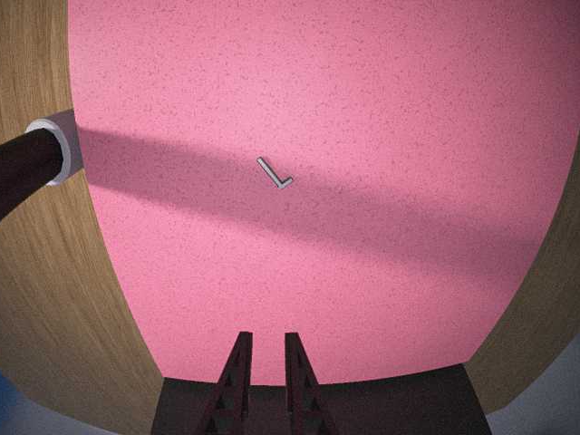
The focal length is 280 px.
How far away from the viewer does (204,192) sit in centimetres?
31.0

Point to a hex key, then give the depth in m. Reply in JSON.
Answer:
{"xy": [274, 175], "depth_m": 0.299}

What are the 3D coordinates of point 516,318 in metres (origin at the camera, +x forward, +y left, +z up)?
(1.768, -1.945, -0.848)

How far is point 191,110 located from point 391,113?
21.1cm

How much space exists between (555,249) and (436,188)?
2.101 m

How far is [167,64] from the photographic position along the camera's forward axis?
23.7 centimetres

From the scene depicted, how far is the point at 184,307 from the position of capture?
40.0 cm

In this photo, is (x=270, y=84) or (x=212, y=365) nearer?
(x=270, y=84)

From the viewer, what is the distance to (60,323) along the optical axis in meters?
1.523

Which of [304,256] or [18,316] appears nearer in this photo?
[304,256]

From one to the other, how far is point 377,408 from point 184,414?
1.394ft

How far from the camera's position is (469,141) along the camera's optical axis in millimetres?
294

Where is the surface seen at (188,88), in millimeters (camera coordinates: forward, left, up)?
(252, 101, 131)

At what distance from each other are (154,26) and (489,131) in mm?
405

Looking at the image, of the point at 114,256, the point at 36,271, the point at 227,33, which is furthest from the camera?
the point at 36,271

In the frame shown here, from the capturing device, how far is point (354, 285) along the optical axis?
0.393 metres

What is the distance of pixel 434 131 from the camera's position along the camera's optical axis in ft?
0.944

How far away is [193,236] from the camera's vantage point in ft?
1.110
